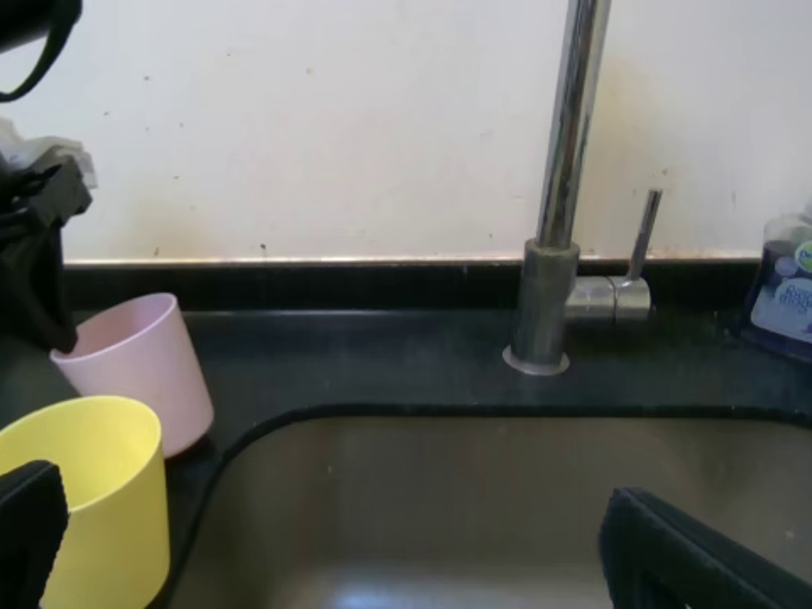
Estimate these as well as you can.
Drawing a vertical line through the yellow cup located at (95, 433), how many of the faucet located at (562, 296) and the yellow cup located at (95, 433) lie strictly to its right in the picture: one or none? one
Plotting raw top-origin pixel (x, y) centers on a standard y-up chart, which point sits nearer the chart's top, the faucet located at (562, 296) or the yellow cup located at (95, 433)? the yellow cup
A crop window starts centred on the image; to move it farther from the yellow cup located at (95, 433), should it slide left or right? right
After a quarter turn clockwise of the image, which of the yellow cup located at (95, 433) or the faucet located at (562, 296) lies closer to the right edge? the faucet
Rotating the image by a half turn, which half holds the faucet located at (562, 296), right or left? left
